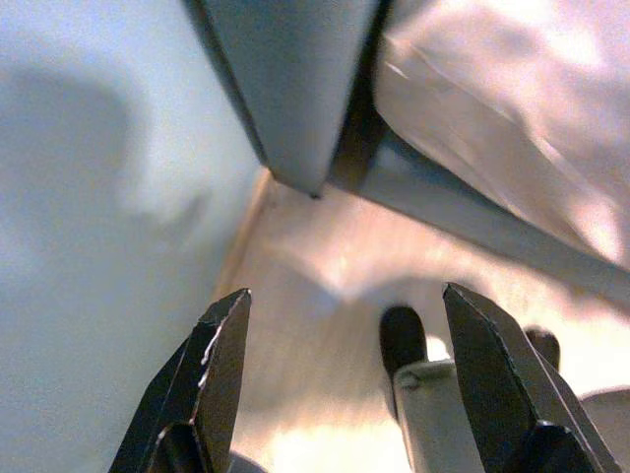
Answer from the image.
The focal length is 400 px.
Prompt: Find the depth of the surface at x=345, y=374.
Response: 64.2 centimetres

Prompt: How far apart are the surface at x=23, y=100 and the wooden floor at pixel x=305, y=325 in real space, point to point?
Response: 53.9 centimetres

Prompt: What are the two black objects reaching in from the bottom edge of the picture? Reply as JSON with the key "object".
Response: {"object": "gripper fingers"}

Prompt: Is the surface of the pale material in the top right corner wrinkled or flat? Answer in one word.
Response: Wrinkled

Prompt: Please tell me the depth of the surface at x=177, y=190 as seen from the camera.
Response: 34.3 centimetres

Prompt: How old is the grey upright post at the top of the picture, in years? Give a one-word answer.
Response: Unknown

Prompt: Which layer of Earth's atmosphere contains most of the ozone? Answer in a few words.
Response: The stratosphere

